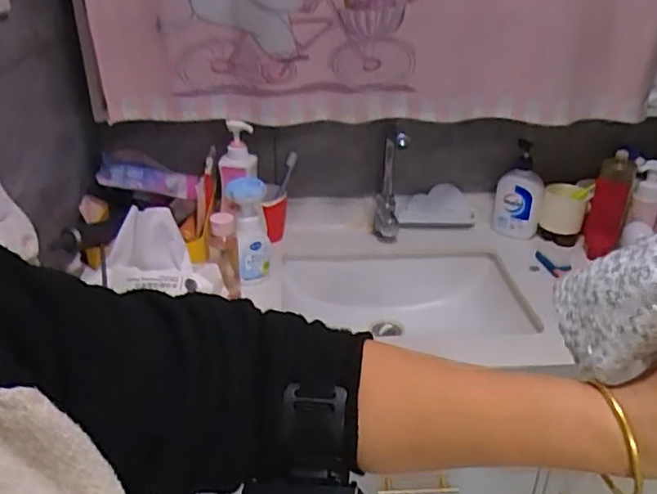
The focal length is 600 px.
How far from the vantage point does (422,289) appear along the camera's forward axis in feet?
4.008

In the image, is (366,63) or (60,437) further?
(366,63)

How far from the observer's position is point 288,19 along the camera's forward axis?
0.968 m

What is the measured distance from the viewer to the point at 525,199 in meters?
1.234

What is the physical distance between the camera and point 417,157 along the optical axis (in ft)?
3.928

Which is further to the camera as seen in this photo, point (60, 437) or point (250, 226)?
point (250, 226)

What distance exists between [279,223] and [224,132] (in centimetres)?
22.9

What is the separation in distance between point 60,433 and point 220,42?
923mm

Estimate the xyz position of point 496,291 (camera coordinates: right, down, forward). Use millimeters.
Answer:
(336, 89, 1202)

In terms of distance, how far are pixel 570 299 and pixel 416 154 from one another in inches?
34.73

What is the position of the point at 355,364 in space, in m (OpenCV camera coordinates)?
(0.015, 0.068, 0.347)

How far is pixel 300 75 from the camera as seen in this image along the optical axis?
3.491 ft

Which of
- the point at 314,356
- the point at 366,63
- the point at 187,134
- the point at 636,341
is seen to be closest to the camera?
the point at 636,341

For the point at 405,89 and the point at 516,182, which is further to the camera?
the point at 516,182

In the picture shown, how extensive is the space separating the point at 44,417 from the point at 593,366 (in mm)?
262

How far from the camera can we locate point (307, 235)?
1345mm

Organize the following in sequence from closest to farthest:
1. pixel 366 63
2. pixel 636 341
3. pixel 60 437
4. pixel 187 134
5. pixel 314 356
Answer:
1. pixel 60 437
2. pixel 636 341
3. pixel 314 356
4. pixel 366 63
5. pixel 187 134

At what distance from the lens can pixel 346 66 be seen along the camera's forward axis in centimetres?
103.0

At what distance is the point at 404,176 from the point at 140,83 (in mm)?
549

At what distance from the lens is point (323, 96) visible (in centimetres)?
106.1

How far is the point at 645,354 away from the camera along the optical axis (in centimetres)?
30.5

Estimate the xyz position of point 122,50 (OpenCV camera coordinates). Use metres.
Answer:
(-0.352, -0.335, 1.025)

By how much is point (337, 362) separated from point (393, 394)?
0.127 ft
